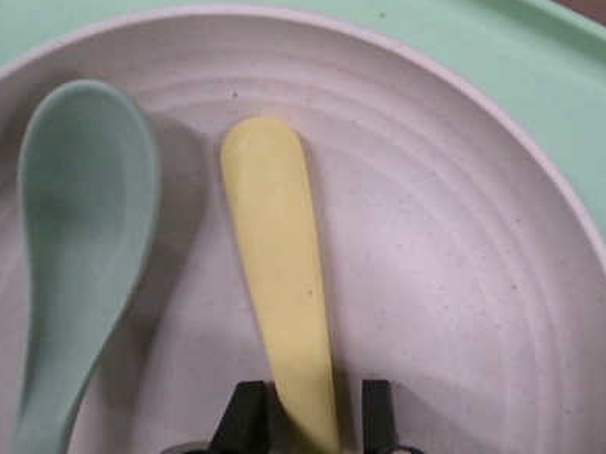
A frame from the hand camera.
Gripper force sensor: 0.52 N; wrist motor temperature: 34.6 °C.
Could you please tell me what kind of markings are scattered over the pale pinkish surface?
It is scattered with small dark speckles.
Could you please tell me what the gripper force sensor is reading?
0.52 N
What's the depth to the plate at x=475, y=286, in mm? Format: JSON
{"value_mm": 156}
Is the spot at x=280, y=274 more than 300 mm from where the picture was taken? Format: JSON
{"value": false}
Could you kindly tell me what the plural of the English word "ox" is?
Oxen
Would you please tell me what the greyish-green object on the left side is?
It is a spoon.
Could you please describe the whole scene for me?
A round, pale pinkish plate with faint concentric ridges rests on a mint green surface. A greyish-green spoon lies on the left, and a yellow item with a rounded end lies near the middle. Two dark gripper fingers are visible at the bottom, on either side of the yellow item.
